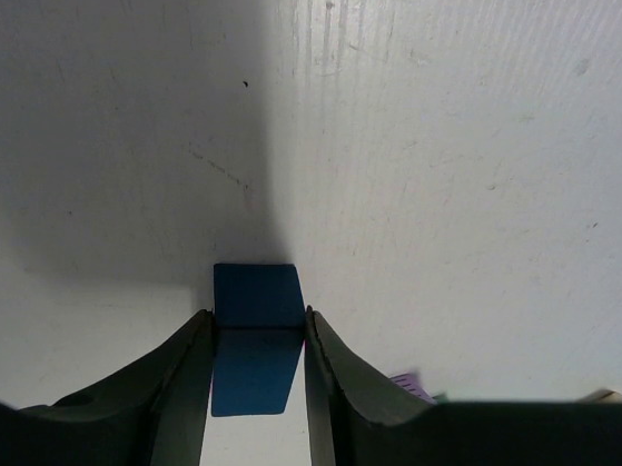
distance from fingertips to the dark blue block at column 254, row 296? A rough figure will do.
1 cm

